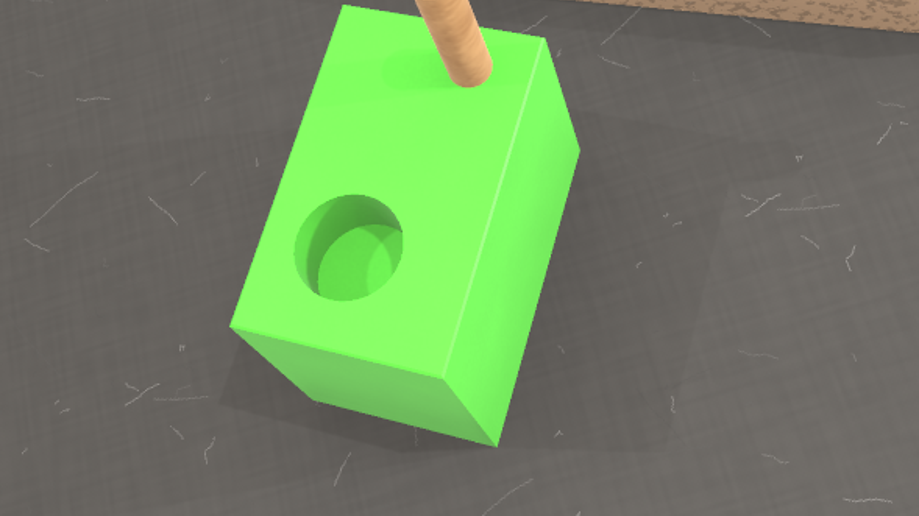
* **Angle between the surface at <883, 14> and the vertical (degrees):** 0
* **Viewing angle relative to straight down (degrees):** 23
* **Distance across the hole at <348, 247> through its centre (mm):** 23
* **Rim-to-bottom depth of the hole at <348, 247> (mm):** 17
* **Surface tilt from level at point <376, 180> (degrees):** 0
